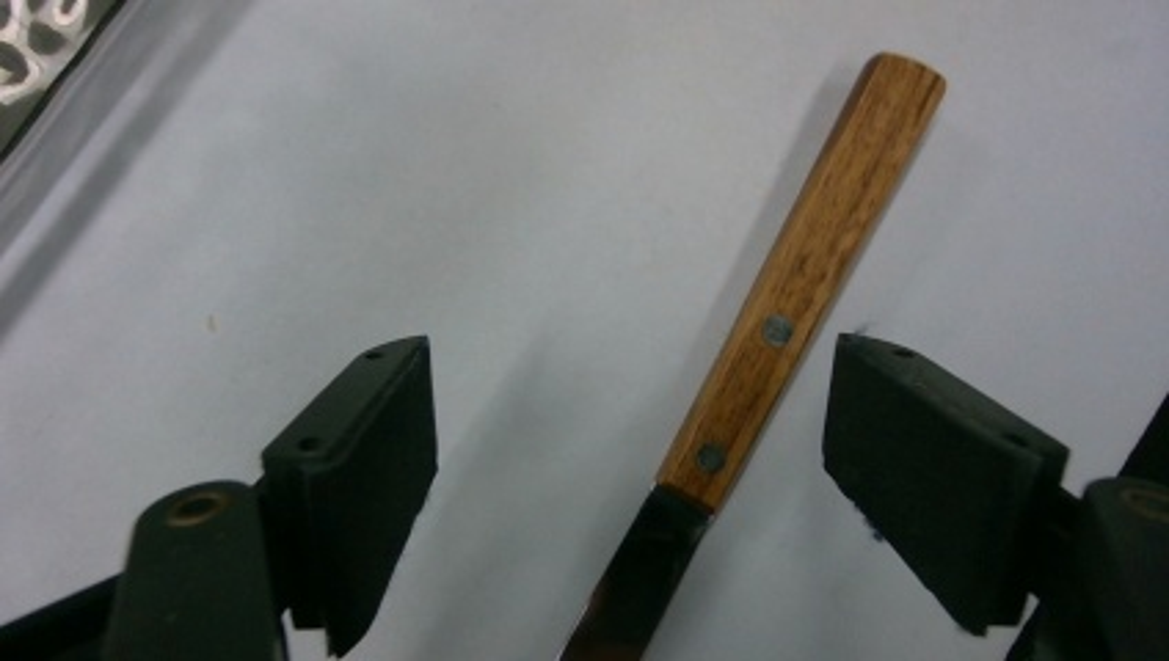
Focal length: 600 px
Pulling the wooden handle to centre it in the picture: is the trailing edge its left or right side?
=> right
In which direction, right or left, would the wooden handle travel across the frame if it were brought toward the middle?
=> left
